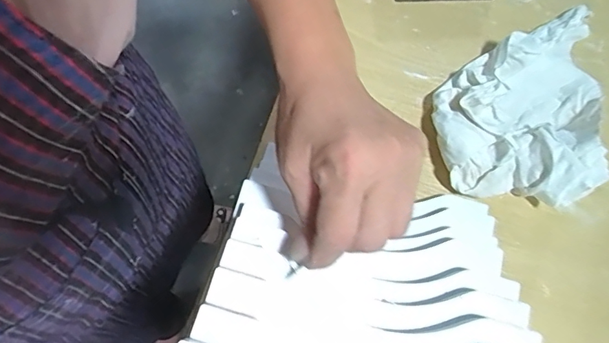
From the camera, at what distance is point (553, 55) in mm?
431

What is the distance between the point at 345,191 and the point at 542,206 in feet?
0.842

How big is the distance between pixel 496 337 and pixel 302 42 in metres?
0.206

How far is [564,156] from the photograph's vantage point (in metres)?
0.364

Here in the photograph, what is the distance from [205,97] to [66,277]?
1189mm

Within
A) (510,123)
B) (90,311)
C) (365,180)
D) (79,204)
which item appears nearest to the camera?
(365,180)

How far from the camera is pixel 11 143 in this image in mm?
175

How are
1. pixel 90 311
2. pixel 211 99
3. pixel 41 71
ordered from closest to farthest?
pixel 41 71
pixel 90 311
pixel 211 99

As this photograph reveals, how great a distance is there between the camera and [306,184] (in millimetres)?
254

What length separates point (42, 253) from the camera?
27.2 centimetres

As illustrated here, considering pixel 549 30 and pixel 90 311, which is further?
pixel 549 30

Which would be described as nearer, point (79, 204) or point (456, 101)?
point (79, 204)

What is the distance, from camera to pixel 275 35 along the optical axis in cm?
28.0

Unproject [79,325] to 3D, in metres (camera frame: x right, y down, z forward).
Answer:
(-0.191, 0.130, 0.380)

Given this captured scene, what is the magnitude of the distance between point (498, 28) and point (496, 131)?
4.97 inches

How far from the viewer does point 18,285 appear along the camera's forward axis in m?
0.266

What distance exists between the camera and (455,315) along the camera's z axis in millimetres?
285

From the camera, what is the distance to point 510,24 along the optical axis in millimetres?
454

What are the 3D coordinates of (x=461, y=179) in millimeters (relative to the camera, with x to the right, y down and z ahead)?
(131, 7, 389)

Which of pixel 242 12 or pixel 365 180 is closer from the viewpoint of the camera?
pixel 365 180

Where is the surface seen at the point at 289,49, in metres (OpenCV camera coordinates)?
(-0.009, -0.073, 0.272)

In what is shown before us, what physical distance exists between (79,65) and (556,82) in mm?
419

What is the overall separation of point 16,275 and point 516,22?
47.0cm
